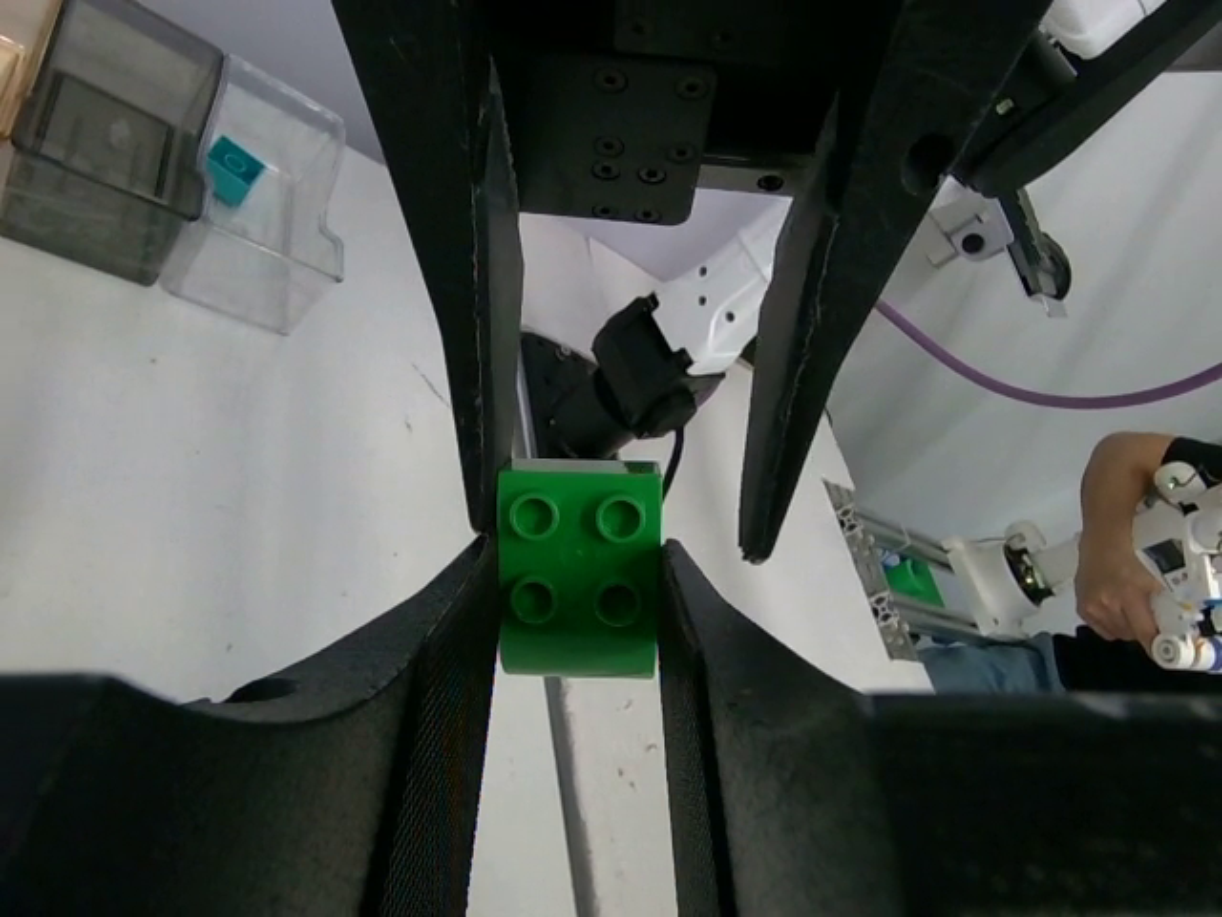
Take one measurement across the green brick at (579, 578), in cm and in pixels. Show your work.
Actual span ~ 4.3 cm
Endpoints: (579, 461), (579, 677)
Span in the image = 677 - 461 = 216 px
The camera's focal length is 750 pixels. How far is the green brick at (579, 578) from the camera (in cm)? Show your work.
Depth = focal length * actual span / span in the image = 750 * 4.3 / 216 = 14.9 cm
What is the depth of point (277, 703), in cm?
6.7
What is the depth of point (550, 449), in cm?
59.1
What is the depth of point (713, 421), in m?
0.841
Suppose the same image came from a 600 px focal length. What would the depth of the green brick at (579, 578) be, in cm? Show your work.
Depth = focal length * actual span / span in the image = 600 * 4.3 / 216 = 11.9 cm
